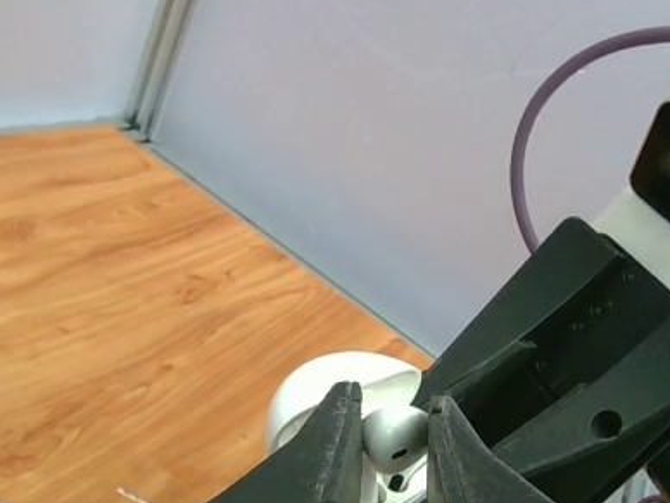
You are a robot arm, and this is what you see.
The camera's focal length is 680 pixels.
At what distance from the camera does the point at (25, 242) appear?
619 mm
I need to know which of the point at (322, 4) and the point at (587, 320) is farther from the camera.
the point at (322, 4)
the depth at the point at (268, 54)?
861 mm
please estimate depth for the point at (662, 360)
186 mm
Along the viewing direction, how far away is the point at (525, 7)?
707 mm
